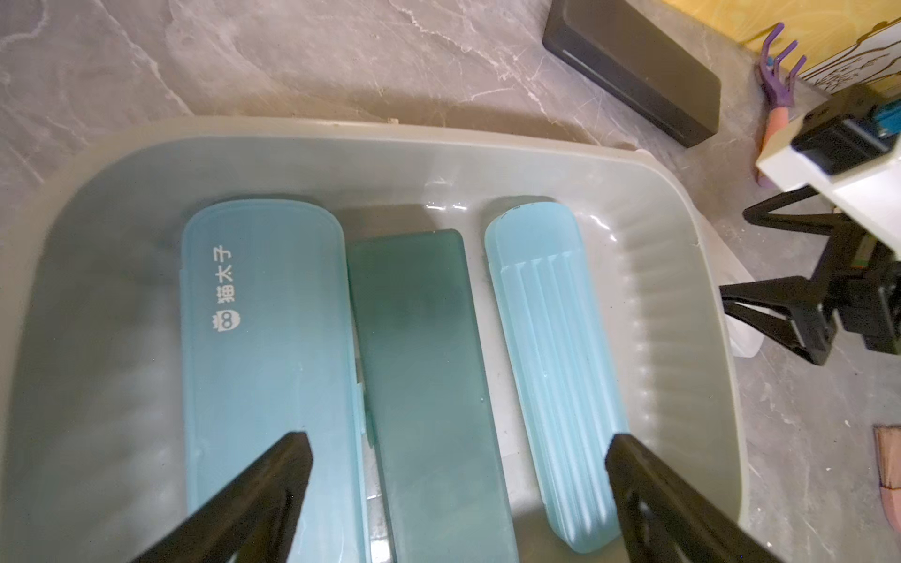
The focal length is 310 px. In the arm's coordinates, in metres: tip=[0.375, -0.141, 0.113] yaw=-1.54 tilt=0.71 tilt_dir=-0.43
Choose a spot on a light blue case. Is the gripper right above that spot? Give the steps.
Light blue case: at (574, 413)
Going straight down, the gripper lands at: (398, 395)
Error right in the image ≈ 0.120 m
Error up in the image ≈ -0.021 m
Image right, in the arm's axes = (cos(yaw), sin(yaw)) = (cos(-1.54), sin(-1.54)) = (0.031, -1.000)
Image up, in the arm's axes = (-sin(yaw), cos(yaw)) = (1.000, 0.031)
Move = error right × image right + error up × image up = 0.120 × (0.031, -1.000) + (-0.021) × (1.000, 0.031) = (-0.017, -0.121) m
New position = tip + move = (0.375, -0.141) + (-0.017, -0.121) = (0.358, -0.262) m
Length of the move = √((-0.017)² + (-0.121)²) = 0.122 m
Lined up (within 0.02 m)? 0.122 ≥ 0.02, so no
